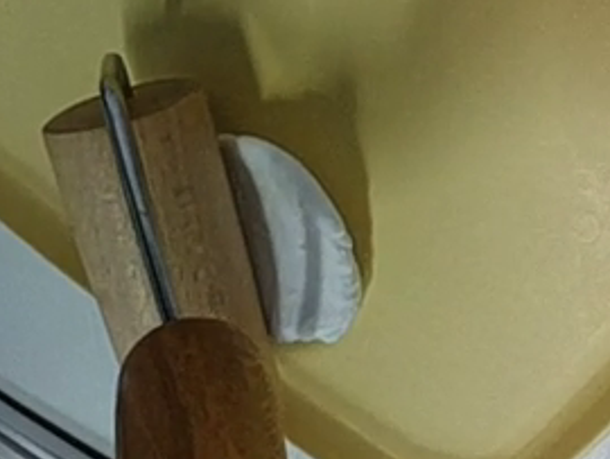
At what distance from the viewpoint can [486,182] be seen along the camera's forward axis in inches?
6.83

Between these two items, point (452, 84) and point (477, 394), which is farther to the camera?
point (477, 394)

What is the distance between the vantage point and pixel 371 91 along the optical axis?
0.576 feet

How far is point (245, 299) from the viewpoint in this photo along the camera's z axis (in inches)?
7.25

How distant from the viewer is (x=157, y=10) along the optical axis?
0.193 meters

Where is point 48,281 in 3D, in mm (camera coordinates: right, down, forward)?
(-96, 21, 283)

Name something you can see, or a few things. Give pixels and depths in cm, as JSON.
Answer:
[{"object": "dough", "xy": [294, 256], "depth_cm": 19.0}, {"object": "roller", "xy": [172, 218], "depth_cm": 16.6}]

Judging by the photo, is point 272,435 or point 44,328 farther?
point 44,328

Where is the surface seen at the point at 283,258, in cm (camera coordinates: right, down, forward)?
(-0.5, 0.7, 19.1)

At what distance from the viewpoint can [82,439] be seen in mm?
334

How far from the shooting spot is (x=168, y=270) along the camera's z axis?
0.164 meters

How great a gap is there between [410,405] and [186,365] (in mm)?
122

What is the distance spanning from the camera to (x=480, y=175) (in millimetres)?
173

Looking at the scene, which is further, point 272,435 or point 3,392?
point 3,392

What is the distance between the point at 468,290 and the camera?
191 millimetres

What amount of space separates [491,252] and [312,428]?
0.091m

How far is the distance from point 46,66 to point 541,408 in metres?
0.173

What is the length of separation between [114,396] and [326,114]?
0.559 ft
